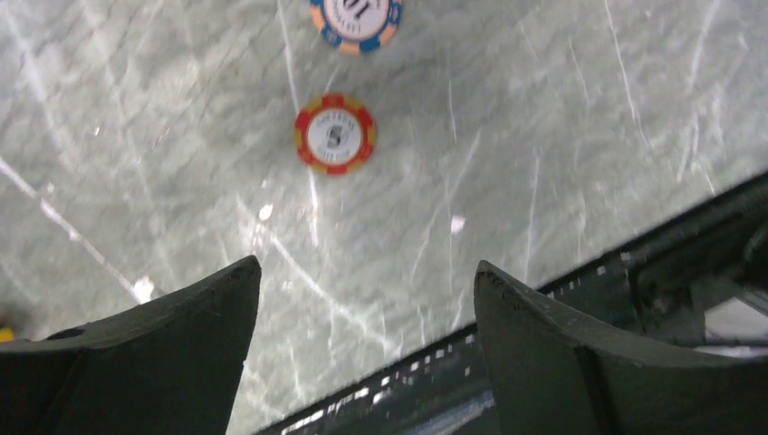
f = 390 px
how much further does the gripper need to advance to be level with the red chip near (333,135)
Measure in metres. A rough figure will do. Roughly 0.07m.
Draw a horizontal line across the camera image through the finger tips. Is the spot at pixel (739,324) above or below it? Below.
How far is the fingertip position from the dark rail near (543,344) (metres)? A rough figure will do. Roughly 0.08m.
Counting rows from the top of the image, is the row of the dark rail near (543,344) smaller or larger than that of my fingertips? Larger.
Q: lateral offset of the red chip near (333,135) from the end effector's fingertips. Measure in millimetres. 19mm to the left.
